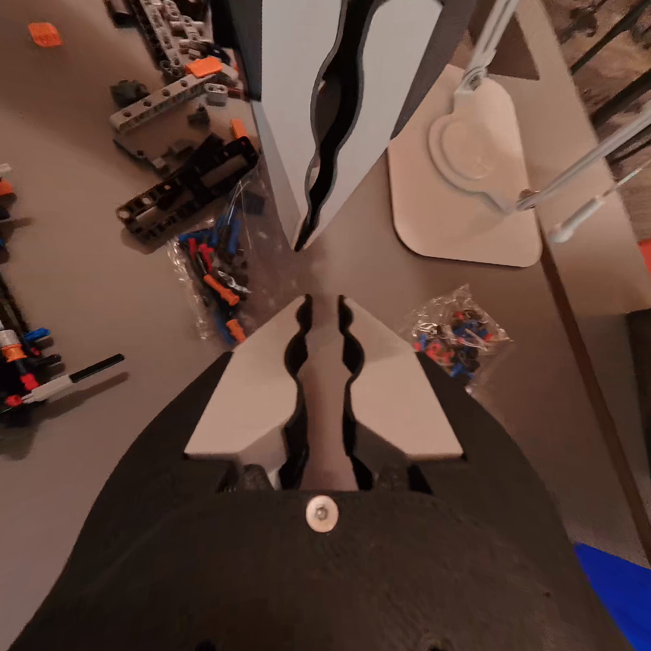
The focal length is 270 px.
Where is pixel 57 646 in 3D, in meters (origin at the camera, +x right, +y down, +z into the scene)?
(-0.036, 0.043, 0.037)

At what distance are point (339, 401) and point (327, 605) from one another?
157 mm

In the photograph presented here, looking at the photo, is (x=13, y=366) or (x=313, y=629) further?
(x=13, y=366)

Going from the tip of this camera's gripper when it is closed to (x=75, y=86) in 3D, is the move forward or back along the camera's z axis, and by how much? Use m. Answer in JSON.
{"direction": "forward", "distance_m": 0.032}

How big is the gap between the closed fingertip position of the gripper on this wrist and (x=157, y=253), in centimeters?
11.9

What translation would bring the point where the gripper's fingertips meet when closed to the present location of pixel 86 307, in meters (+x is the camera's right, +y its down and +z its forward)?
(-0.143, 0.004, 0.010)

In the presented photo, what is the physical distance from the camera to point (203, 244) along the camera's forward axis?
0.592 ft

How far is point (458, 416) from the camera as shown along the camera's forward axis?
2.85 inches

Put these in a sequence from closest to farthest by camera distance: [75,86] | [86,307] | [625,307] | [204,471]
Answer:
[204,471] < [86,307] < [75,86] < [625,307]

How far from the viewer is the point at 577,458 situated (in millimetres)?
245

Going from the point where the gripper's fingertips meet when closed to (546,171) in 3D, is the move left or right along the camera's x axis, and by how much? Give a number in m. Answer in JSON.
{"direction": "right", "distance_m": 0.254}

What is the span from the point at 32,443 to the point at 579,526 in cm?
39.5

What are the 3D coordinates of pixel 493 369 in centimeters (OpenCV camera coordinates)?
(14.7, 3.8, 23.9)

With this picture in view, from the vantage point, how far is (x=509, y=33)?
13.68 inches

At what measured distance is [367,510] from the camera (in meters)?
0.050

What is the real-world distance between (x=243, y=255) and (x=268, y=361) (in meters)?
0.129

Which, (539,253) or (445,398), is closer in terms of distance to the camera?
(445,398)

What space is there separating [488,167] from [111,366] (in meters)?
0.358

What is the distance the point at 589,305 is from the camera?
0.953ft

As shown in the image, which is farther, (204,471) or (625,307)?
(625,307)

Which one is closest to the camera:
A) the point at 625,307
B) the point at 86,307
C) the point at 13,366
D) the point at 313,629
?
the point at 313,629

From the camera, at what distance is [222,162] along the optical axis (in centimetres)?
19.2

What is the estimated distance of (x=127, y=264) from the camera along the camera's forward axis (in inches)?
6.83

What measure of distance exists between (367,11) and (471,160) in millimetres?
225

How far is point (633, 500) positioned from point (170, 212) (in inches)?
18.25

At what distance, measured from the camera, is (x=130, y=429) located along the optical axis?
0.516 ft

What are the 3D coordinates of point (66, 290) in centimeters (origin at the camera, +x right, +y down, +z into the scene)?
(-15.3, -2.1, 16.2)
